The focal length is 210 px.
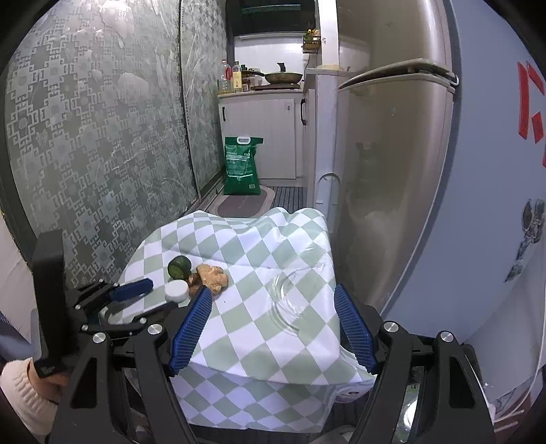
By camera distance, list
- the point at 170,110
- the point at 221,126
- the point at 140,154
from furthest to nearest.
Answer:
the point at 221,126 → the point at 170,110 → the point at 140,154

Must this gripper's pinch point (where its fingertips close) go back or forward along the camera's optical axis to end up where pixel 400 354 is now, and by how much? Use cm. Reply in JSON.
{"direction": "back", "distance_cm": 7.6}

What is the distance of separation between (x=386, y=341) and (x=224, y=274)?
8.01 inches

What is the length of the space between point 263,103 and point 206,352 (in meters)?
1.434

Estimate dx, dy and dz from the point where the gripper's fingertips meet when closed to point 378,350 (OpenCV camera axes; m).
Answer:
(0.038, 0.008, -0.069)

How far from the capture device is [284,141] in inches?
53.74

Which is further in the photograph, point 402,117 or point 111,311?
point 111,311

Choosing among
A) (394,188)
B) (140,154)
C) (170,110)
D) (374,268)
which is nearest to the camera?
(394,188)

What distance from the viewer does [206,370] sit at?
157 mm

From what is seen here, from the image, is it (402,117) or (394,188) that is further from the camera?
(394,188)

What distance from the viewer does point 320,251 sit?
0.846 feet

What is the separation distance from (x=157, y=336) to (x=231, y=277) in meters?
0.189

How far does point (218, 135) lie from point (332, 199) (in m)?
1.203

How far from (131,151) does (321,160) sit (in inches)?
25.58

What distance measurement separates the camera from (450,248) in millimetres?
167

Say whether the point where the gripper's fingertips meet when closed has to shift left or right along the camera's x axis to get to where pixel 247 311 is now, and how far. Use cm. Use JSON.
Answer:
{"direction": "left", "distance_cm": 2.7}

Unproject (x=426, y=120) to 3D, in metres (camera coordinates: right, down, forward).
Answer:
(0.120, -0.086, 0.113)

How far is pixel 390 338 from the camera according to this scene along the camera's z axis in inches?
2.50

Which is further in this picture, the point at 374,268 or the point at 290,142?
the point at 290,142

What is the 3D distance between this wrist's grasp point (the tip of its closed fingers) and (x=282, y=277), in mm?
114

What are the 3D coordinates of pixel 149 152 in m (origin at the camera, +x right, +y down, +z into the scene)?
(-0.491, -0.310, 0.691)

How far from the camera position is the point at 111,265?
0.529 m

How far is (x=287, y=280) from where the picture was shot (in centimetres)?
23.4

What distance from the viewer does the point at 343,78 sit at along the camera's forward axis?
34.2 centimetres

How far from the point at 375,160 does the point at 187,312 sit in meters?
0.250

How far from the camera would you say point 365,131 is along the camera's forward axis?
0.808 ft

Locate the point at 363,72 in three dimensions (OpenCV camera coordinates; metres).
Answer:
(0.126, -0.219, 0.208)
